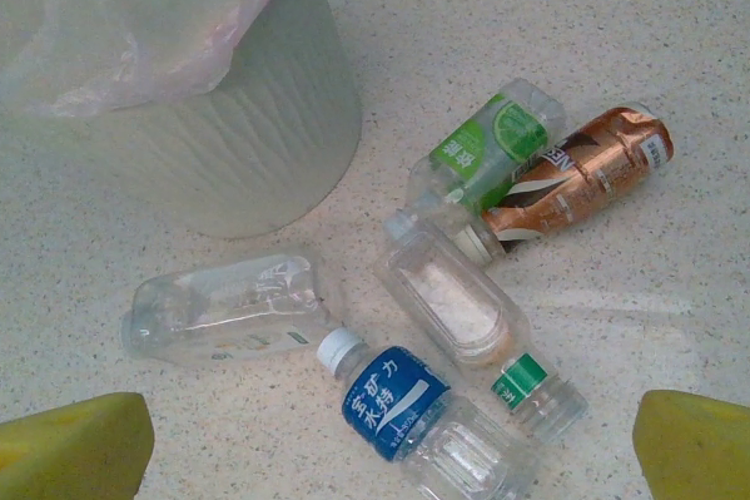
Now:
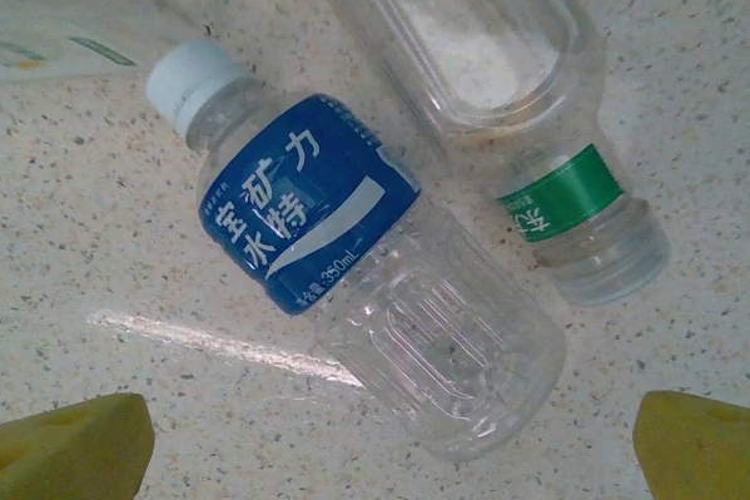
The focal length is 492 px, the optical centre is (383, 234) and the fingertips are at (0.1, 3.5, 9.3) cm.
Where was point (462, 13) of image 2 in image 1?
[460, 302]
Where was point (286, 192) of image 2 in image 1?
[383, 387]
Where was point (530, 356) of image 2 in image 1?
[513, 467]
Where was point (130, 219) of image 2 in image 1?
[297, 428]
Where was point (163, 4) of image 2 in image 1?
[329, 315]
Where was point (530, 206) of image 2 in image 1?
[503, 387]
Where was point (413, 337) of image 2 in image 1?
[448, 459]
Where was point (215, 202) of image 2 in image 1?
[352, 397]
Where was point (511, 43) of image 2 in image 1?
[480, 312]
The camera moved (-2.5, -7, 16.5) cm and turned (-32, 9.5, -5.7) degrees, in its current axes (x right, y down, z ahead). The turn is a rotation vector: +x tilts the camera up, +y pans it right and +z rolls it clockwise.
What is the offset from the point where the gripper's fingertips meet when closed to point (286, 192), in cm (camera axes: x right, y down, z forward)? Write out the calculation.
Same point in image 1: (383, 387)
Lens distortion: small
Without the rotation = (383, 387) rotated by (32, -9.5, 5.7) degrees = (298, 100)
Shift in y = 100 - 192 = -92 px
Pixels from centre = 100 - 234 = -134 px
Depth = (focal length · move down - pixels from centre · move ahead) / shift = (492 · (-7) - (-134) · 16.5) / (-92) = (-3444 - (-2211)) / (-92) = -1233 / (-92) = 13.4 cm
Right of the camera = (x - centre x) · depth / focal length = (286 - 383) · 13.4 / 492 = -2.6 cm
Down from the camera = (y - centre y) · depth / focal length = (192 - 234) · 13.4 / 492 = -1.1 cm
From the fingertips = (right, down, depth) - fingertips = (-2.6, -1.1, 13.4) - (0.1, 3.5, 9.3) = (-2.7, -4.6, 4.1) cm
Between the fingers? no
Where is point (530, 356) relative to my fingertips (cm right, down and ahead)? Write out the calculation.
Same point in image 1: (513, 467)
Lens distortion: small
Without the rotation = (513, 467) rotated by (32, -9.5, 5.7) degrees = (411, 181)
Shift in y = 181 - 356 = -175 px
Pixels from centre = 181 - 234 = -53 px
Depth = (focal length · move down - pixels from centre · move ahead) / shift = (492 · (-7) - (-53) · 16.5) / (-175) = (-3444 - (-874.5)) / (-175) = -2569.5 / (-175) = 14.7 cm
Right of the camera = (x - centre x) · depth / focal length = (530 - 383) · 14.7 / 492 = 4.4 cm
Down from the camera = (y - centre y) · depth / focal length = (356 - 234) · 14.7 / 492 = 3.6 cm
From the fingertips = (right, down, depth) - fingertips = (4.4, 3.6, 14.7) - (0.1, 3.5, 9.3) = (4.3, 0.1, 5.4) cm
Between the fingers? no
